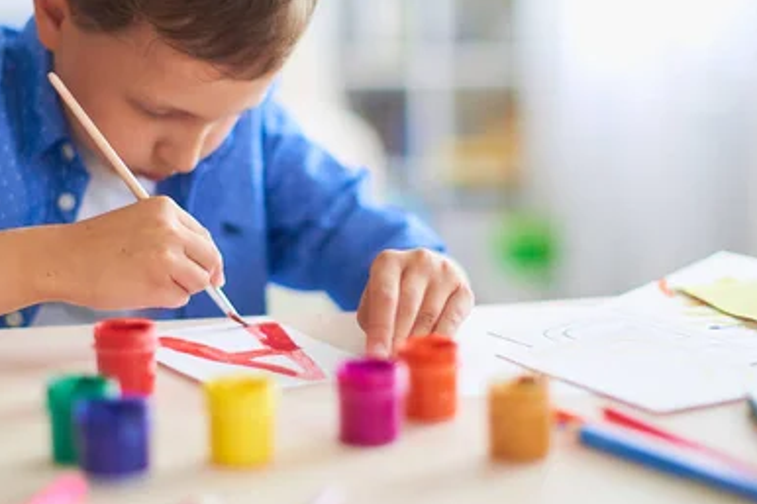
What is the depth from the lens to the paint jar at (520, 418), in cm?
57.8
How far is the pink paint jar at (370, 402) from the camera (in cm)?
60.5
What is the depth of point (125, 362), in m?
0.701
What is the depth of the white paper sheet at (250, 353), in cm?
80.9
